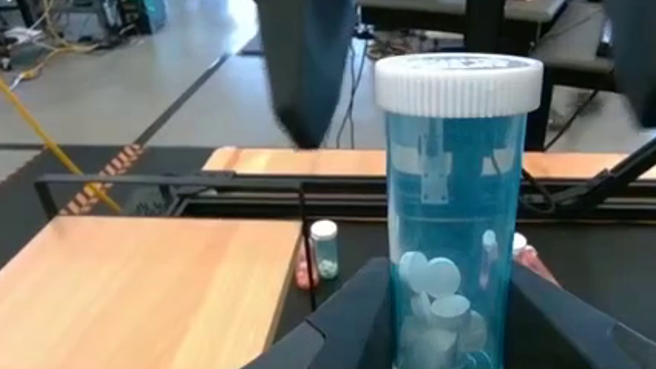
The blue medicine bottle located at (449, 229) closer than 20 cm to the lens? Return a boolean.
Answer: True
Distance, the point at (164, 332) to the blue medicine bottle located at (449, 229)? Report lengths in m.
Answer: 0.263 m.
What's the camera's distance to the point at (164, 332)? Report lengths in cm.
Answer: 30.3 cm.
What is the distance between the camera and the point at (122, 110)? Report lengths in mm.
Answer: 3104 mm.
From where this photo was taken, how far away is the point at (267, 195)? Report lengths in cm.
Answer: 68.1 cm.
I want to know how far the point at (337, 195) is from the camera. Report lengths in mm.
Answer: 668 mm.
